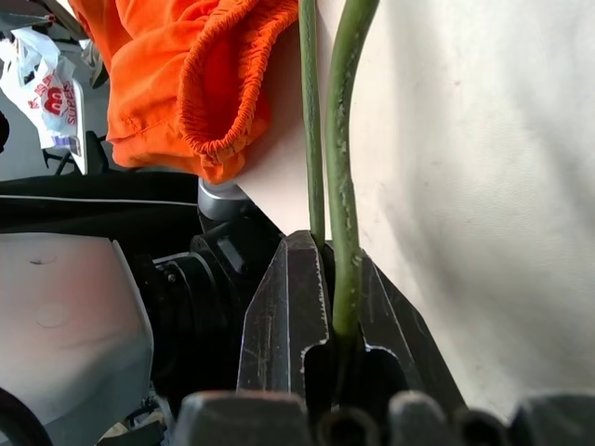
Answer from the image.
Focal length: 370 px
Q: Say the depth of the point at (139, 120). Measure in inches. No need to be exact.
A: Roughly 8 in.
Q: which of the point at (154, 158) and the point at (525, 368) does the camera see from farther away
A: The point at (154, 158).
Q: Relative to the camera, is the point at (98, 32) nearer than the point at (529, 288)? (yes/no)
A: No.
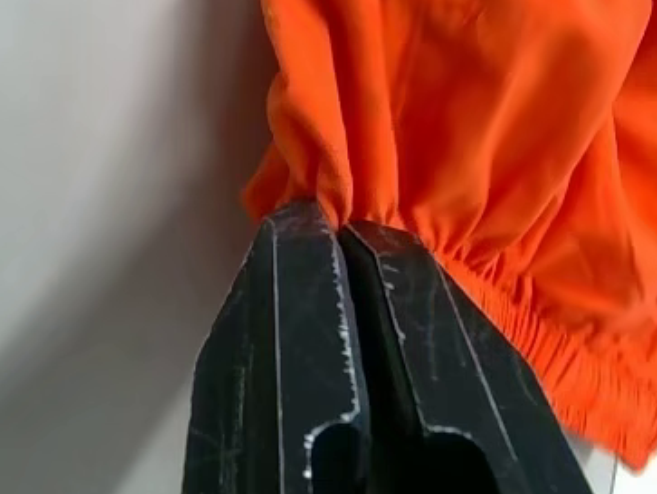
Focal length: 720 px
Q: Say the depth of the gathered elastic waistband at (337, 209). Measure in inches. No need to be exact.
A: Roughly 4 in.
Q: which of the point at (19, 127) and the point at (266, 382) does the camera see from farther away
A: The point at (19, 127).
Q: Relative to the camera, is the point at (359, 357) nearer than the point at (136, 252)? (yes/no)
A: Yes.
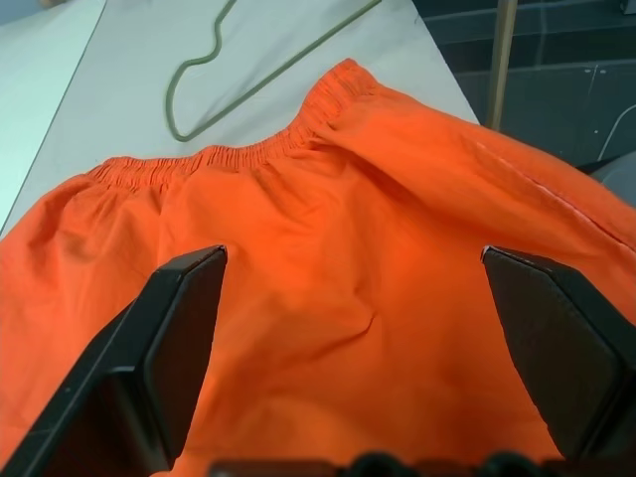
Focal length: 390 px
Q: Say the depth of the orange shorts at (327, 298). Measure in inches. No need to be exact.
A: Roughly 6 in.
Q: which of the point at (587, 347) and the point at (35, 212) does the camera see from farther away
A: The point at (35, 212).
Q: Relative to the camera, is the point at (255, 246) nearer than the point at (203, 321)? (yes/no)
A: No.
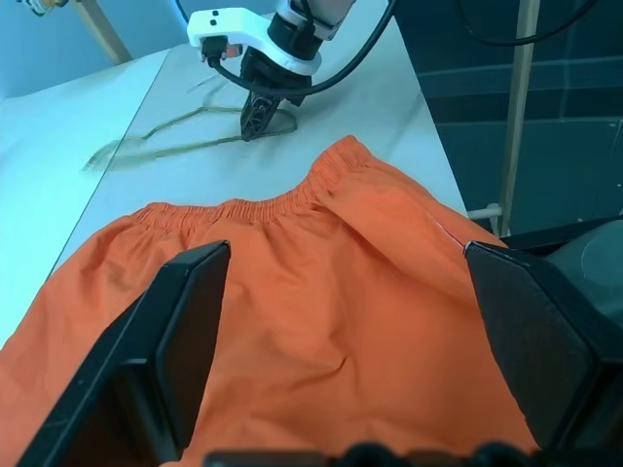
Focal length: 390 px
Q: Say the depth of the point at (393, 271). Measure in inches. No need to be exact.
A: Roughly 9 in.
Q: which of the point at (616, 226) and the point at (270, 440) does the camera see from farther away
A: The point at (616, 226).
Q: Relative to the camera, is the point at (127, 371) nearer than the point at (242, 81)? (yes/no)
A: Yes.
